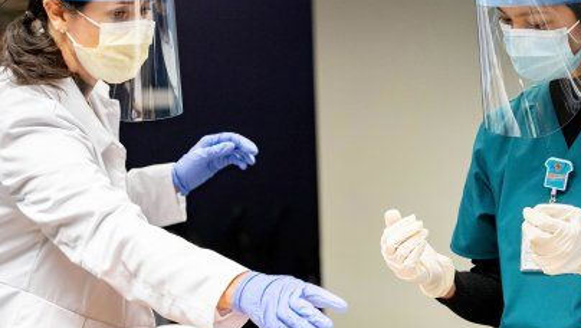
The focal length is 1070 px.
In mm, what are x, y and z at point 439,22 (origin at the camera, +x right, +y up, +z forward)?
(508, 483, 3644)

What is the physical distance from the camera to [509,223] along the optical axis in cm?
177

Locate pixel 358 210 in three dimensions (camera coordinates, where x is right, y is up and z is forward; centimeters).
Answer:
(24, -17, 379)

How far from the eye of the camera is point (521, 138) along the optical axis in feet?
5.90

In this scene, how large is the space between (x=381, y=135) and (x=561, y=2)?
2088 mm

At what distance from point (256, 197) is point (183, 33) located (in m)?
0.66

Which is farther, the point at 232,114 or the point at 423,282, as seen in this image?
the point at 232,114

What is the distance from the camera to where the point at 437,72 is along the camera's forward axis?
366cm

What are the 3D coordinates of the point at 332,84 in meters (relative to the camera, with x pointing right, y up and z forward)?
(0.15, 0.28, 3.76)

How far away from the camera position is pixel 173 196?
2191 millimetres

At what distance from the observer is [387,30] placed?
369 cm

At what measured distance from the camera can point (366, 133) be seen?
3.76 meters

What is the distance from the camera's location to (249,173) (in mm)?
3972

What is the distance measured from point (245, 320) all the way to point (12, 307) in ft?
1.36

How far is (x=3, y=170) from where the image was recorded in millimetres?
1651

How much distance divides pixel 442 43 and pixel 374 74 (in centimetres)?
25

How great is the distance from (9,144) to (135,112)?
386 millimetres

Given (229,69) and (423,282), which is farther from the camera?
(229,69)

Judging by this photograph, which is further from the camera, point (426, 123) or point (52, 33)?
point (426, 123)

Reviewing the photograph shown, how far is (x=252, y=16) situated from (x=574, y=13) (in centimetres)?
234

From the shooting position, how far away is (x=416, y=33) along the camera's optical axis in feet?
12.0
